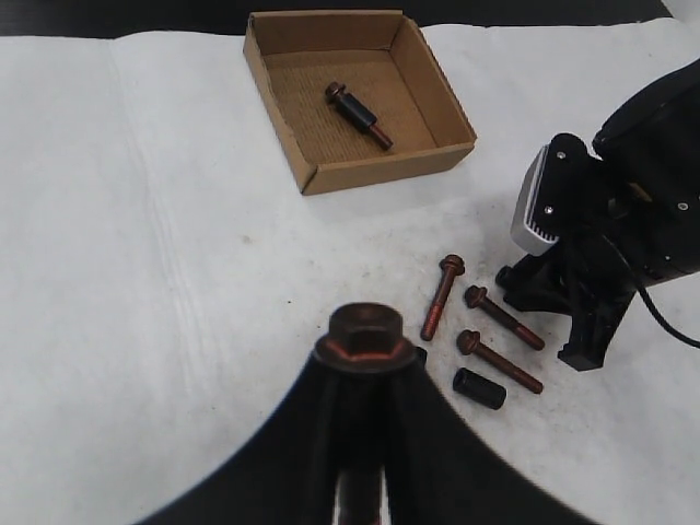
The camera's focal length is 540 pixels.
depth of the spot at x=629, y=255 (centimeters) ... 32.0
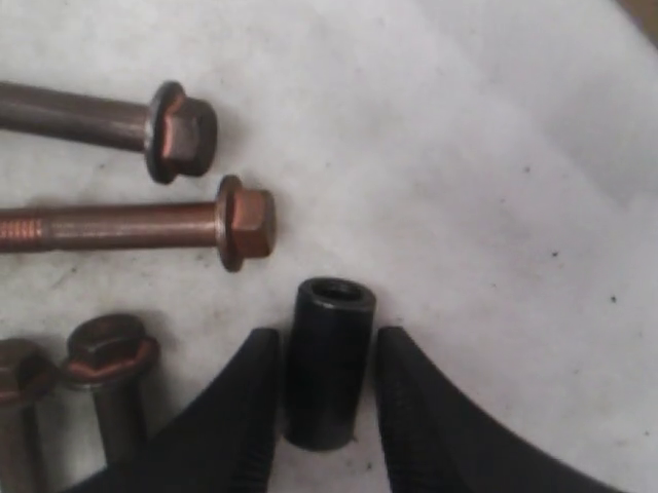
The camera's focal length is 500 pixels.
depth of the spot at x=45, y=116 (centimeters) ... 10.1
